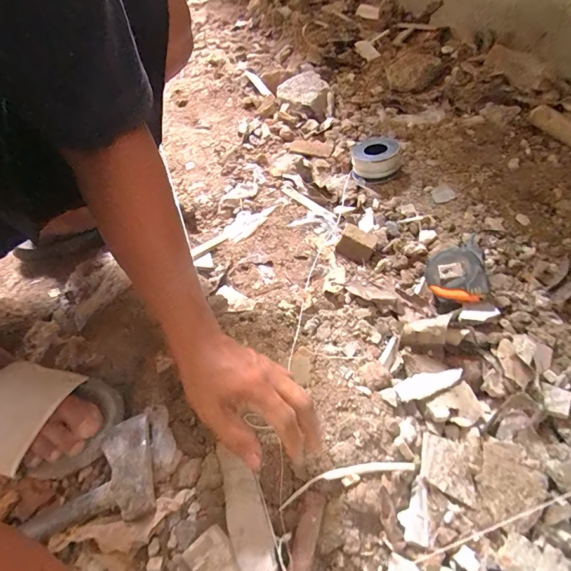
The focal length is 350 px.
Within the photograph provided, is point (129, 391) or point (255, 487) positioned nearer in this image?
point (255, 487)

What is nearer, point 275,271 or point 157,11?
point 157,11

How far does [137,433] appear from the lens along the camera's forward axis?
37.1 centimetres

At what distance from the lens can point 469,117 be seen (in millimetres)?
713

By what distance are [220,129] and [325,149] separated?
28.9 cm

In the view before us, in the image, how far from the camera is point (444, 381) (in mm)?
397

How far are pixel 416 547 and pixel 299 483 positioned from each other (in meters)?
0.112

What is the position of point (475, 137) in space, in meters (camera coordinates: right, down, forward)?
(0.363, -0.283, 0.672)

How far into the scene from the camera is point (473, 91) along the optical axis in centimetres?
78.4

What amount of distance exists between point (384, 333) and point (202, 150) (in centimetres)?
59.8

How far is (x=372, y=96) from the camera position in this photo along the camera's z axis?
854 mm

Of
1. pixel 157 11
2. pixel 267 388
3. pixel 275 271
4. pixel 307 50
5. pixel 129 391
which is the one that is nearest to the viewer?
pixel 267 388

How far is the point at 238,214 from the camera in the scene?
25.23 inches

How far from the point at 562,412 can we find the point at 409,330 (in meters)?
0.177

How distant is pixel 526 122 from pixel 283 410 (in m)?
0.748

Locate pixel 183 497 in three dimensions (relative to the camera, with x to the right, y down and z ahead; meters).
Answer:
(-0.103, 0.213, 0.353)

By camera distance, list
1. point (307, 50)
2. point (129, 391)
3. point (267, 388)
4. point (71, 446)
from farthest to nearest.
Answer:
point (307, 50) → point (129, 391) → point (71, 446) → point (267, 388)

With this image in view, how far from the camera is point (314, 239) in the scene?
57.6cm

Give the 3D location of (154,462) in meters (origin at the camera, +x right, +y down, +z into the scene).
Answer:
(-0.135, 0.183, 0.364)

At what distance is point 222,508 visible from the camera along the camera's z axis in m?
0.347

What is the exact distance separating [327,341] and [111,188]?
30.0cm

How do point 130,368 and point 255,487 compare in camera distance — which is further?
point 130,368

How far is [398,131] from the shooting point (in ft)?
2.414
